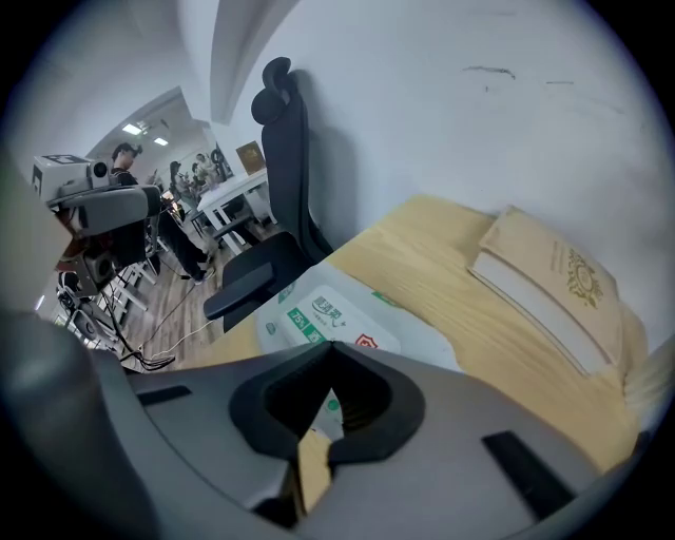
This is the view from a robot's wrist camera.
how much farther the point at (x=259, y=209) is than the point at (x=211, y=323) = 89.6 cm
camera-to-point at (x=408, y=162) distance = 31.0 cm
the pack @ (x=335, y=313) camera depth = 14.5 cm
